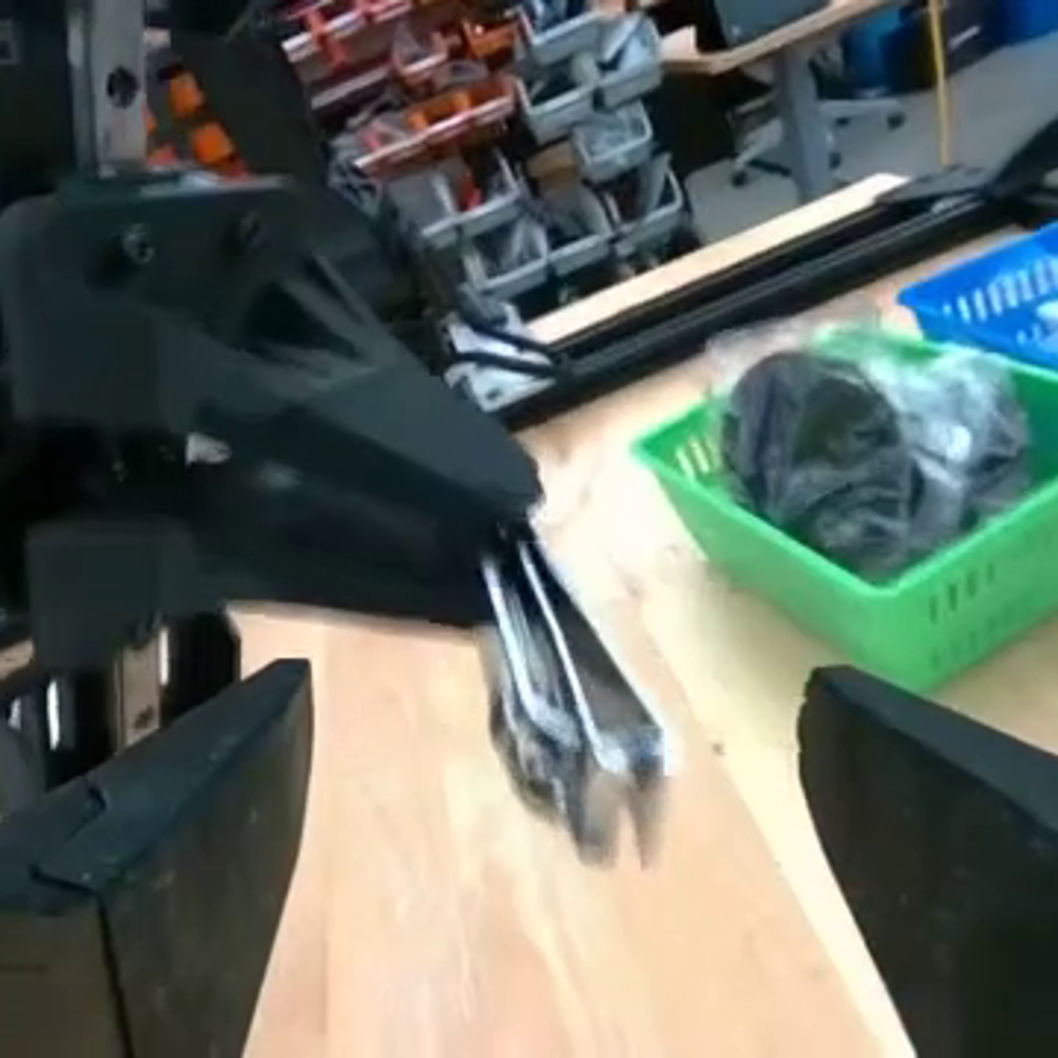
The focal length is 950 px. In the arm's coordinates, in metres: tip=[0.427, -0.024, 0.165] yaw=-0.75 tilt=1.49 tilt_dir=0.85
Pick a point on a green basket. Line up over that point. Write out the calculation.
Green basket: pixel (918, 627)
Spot straight below the gripper: (548, 694)
Offset right in the picture ≈ 0.085 m
Offset up in the picture ≈ 0.146 m
Picture right, in the arm's axes = (cos(yaw), sin(yaw)) = (cos(-0.75), sin(-0.75)) = (0.732, -0.682)
Picture up, in the arm's axes = (-sin(yaw), cos(yaw)) = (0.682, 0.732)
Move = offset right × picture right + offset up × picture up = 0.085 × (0.732, -0.682) + 0.146 × (0.682, 0.732) = (0.162, 0.049) m
Goal = tip + move = (0.427, -0.024) + (0.162, 0.049) = (0.589, 0.025) m
Distance to move = √(0.162² + 0.049²) = 0.169 m
Already lined up (within 0.02 m)? 0.169 ≥ 0.02, so no
